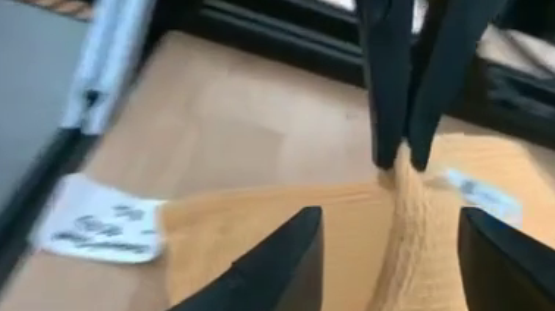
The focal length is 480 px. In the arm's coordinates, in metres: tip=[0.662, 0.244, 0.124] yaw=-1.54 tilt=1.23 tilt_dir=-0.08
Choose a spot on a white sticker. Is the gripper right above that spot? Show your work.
White sticker: pixel (97, 222)
Spot straight below the gripper: below the image
Error right in the image ≈ -0.095 m
Error up in the image ≈ 0.066 m
Image right, in the arm's axes = (cos(yaw), sin(yaw)) = (cos(-1.54), sin(-1.54)) = (0.031, -1.000)
Image up, in the arm's axes = (-sin(yaw), cos(yaw)) = (1.000, 0.031)
Move = error right · image right + error up · image up = -0.095 · (0.031, -1.000) + 0.066 · (1.000, 0.031) = (0.063, 0.097) m
Target = tip + move = (0.662, 0.244) + (0.063, 0.097) = (0.725, 0.341) m
Length of the move = √(0.063² + 0.097²) = 0.116 m
Lined up (within 0.02 m)? 0.116 ≥ 0.02, so no
